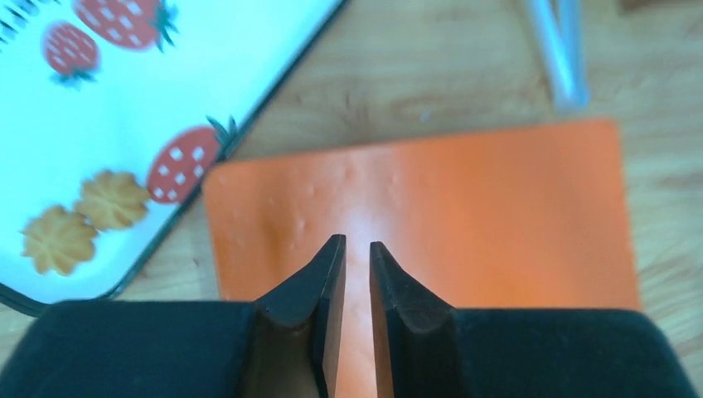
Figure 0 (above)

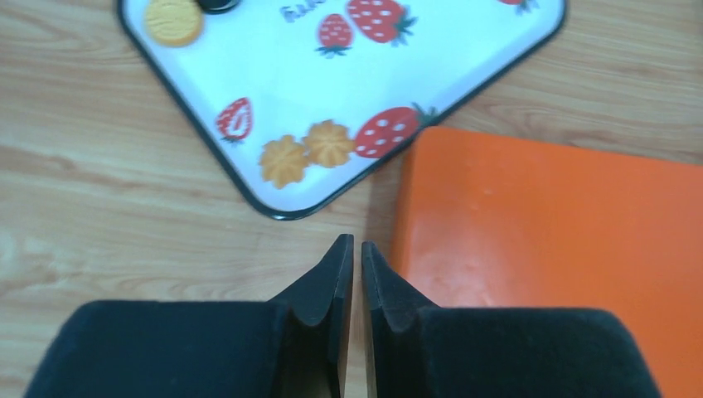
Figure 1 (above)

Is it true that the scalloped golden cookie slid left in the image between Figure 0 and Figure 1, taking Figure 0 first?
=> No
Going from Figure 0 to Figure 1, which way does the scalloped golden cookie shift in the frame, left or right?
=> Right
